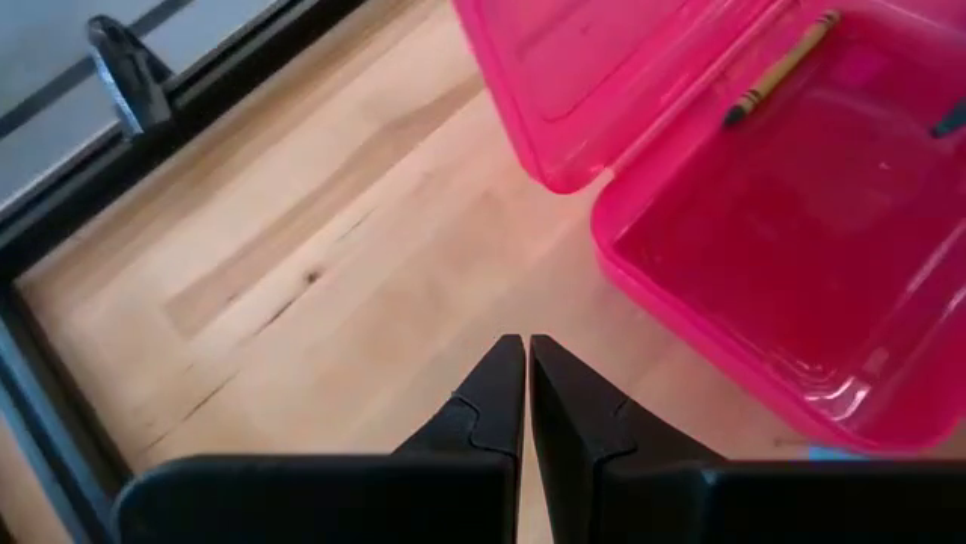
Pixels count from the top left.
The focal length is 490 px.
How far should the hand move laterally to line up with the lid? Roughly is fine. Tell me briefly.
From here, 33 millimetres to the right.

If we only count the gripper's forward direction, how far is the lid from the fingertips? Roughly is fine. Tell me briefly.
The lid: 123 millimetres.

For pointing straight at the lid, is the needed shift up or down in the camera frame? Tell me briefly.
Camera frame says up.

